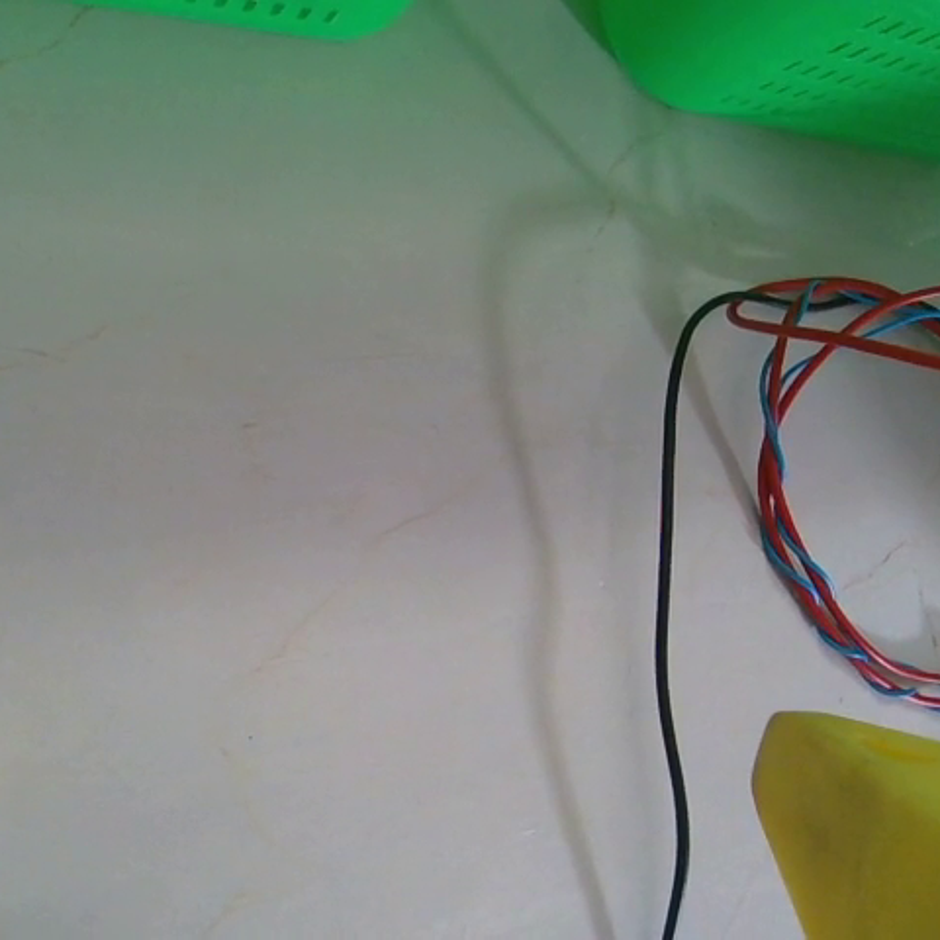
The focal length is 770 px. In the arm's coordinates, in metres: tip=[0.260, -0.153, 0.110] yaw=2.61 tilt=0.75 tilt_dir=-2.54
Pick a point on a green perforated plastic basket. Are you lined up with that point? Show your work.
Green perforated plastic basket: at (884, 73)
Spot straight below the gripper: (216, 700)
Error right in the picture ≈ 0.179 m
Error up in the picture ≈ 0.175 m
Picture right, in the arm's axes = (cos(yaw), sin(yaw)) = (cos(2.61), sin(2.61)) = (-0.862, 0.507)
Picture up, in the arm's axes = (-sin(yaw), cos(yaw)) = (-0.507, -0.862)
Move = error right × picture right + error up × picture up = 0.179 × (-0.862, 0.507) + 0.175 × (-0.507, -0.862) = (-0.243, -0.060) m
New position = tip + move = (0.260, -0.153) + (-0.243, -0.060) = (0.017, -0.213) m
Length of the move = √((-0.243)² + (-0.060)²) = 0.250 m
Lined up (within 0.02 m)? 0.250 ≥ 0.02, so no
